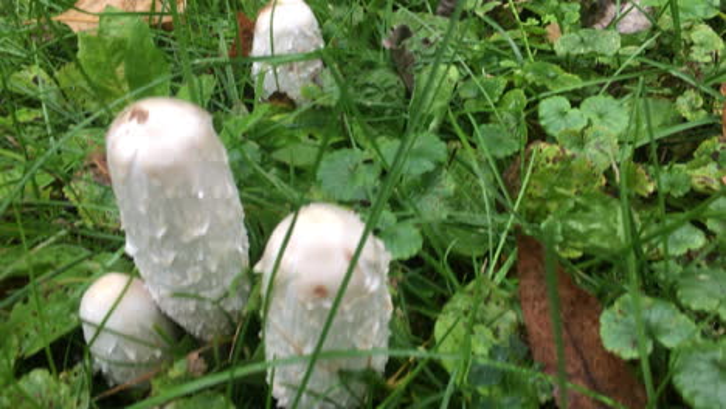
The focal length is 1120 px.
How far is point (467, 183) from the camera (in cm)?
49.5
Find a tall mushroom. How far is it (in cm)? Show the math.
Location: (180, 213)
Opposite edges: (149, 98), (214, 333)
Span in pixels = √((214 - 149)² + (333 - 98)²) = 244 px
Actual span ≈ 8.4 cm
Distance from the camera = focal length · actual span / span in pixels = 1120 · 8.4 / 244 = 38.6 cm
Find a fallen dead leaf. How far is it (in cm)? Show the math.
Location: (242, 36)
Opposite edges: (239, 56), (245, 14)
Span in pixels = √((245 - 239)² + (56 - 14)²) = 42 px
Actual span ≈ 2.3 cm
Distance from the camera = focal length · actual span / span in pixels = 1120 · 2.3 / 42 = 61.3 cm
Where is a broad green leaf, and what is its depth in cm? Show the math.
Location: (487, 343)
Opposite edges: (461, 288), (515, 406)
Span in pixels = √((515 - 461)² + (406 - 288)²) = 130 px
Actual span ≈ 4.9 cm
Distance from the camera = focal length · actual span / span in pixels = 1120 · 4.9 / 130 = 42.2 cm
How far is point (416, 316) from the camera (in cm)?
45.3
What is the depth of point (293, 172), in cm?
50.5
